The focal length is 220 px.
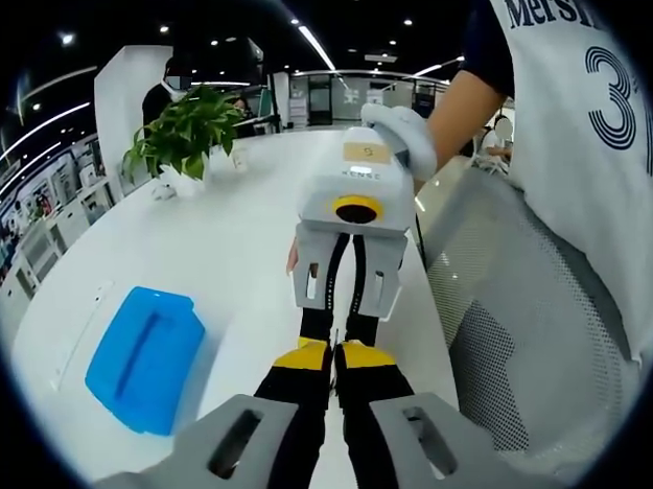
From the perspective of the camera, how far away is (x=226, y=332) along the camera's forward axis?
0.231 m

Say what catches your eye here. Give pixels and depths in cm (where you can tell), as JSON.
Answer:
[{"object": "potted plant", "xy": [186, 129], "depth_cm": 41.4}, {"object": "mesh chair", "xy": [515, 338]}, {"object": "container", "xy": [145, 359]}]

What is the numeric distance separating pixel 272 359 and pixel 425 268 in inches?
10.40

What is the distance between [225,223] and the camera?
44.2 cm

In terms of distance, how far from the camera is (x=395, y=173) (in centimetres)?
10.5

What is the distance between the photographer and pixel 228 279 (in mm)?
304

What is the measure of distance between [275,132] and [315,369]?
1.985 m

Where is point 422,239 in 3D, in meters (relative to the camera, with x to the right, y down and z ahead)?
(0.167, -0.008, 0.356)

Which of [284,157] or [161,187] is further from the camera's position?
[284,157]

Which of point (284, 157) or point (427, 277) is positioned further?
point (284, 157)

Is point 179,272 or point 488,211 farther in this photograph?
point 179,272

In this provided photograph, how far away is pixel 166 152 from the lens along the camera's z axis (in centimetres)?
43.6

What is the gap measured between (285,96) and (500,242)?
666.1cm

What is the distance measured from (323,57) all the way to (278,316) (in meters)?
6.211

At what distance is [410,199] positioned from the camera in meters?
0.115

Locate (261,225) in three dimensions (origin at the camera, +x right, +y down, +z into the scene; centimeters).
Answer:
(-12.9, -3.9, 42.5)

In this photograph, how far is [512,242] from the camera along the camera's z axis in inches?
7.76

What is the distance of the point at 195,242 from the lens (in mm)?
386
